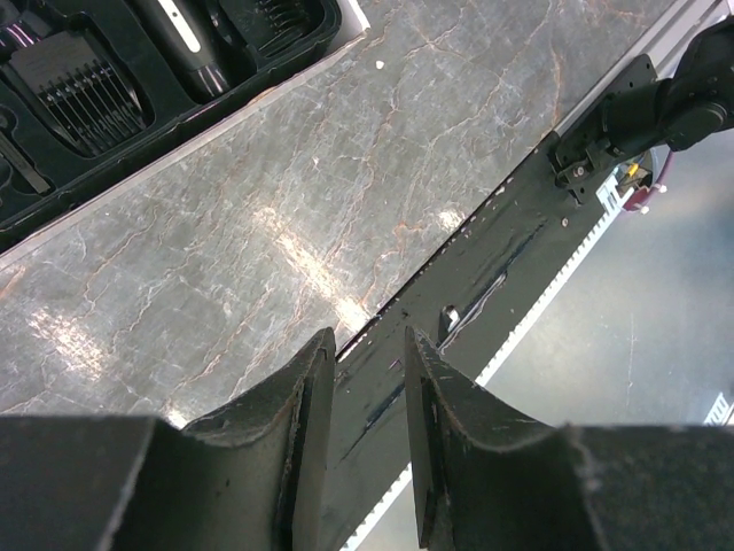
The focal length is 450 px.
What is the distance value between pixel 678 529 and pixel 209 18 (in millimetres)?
310

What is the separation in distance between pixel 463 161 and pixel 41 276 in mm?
328

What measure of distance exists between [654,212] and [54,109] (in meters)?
0.593

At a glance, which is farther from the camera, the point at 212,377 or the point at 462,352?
the point at 462,352

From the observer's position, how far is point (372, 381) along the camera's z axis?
369 mm

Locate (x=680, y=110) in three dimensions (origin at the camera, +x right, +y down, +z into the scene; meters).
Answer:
(0.280, -0.152, 0.405)

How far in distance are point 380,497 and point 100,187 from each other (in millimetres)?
311

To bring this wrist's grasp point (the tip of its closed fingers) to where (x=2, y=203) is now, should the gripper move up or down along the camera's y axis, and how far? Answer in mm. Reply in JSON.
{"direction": "up", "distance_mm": 54}

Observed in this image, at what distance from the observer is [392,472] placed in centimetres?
38.2

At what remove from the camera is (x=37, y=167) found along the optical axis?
8.55 inches

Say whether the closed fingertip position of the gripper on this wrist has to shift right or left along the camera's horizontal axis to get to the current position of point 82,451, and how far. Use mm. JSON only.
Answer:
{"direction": "left", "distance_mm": 19}

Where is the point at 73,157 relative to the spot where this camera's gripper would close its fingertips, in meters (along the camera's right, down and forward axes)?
(-0.149, -0.079, 0.075)

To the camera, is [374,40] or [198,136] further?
[374,40]

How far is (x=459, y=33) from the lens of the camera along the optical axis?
0.396m

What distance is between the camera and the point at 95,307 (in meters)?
0.276

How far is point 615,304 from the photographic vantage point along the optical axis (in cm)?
51.2

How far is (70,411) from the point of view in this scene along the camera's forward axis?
0.894 ft

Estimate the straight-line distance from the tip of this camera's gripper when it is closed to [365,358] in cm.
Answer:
22.1

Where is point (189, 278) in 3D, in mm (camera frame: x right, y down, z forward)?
(-124, 1, 301)

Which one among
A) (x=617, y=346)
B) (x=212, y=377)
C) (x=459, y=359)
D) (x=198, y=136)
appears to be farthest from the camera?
(x=617, y=346)

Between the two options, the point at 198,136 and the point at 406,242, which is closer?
the point at 198,136

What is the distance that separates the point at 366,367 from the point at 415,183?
160 millimetres

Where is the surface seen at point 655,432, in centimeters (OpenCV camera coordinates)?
(2.1, 1.2, 3.3)

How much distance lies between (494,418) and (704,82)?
1.464 ft

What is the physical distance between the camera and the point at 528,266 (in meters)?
0.443

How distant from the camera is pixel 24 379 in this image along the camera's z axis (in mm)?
261

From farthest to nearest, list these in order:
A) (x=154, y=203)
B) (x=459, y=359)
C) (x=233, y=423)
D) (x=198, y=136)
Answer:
(x=459, y=359), (x=154, y=203), (x=198, y=136), (x=233, y=423)
